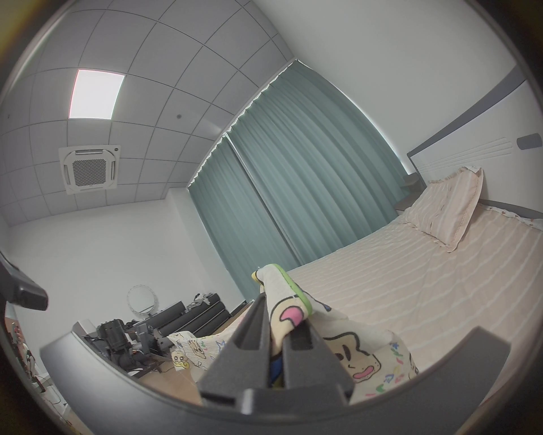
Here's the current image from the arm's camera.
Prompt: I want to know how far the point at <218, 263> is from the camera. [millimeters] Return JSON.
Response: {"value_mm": 2758}

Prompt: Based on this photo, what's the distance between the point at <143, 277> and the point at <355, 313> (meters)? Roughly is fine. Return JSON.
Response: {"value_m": 2.94}

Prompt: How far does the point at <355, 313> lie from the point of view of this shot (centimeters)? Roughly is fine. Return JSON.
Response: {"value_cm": 50}

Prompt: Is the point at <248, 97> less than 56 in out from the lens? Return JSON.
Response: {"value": false}

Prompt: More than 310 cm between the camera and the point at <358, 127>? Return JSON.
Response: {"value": false}

